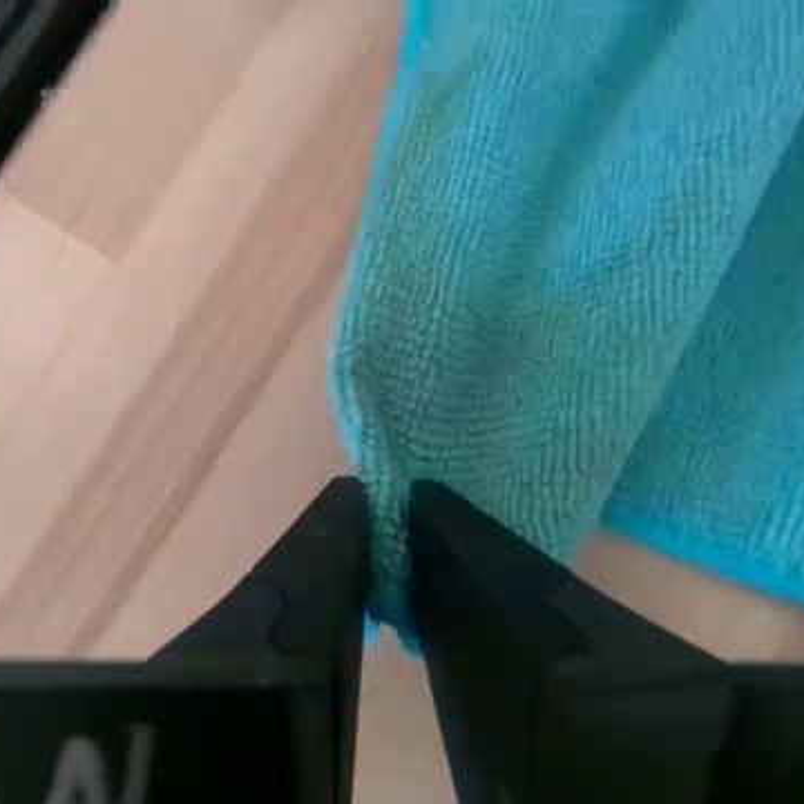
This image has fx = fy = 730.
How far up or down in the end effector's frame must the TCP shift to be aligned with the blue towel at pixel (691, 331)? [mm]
Shift 27 millimetres up.
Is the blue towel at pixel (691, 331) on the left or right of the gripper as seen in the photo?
The blue towel at pixel (691, 331)? right.
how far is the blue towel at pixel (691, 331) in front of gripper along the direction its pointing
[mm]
Estimated 15 millimetres.
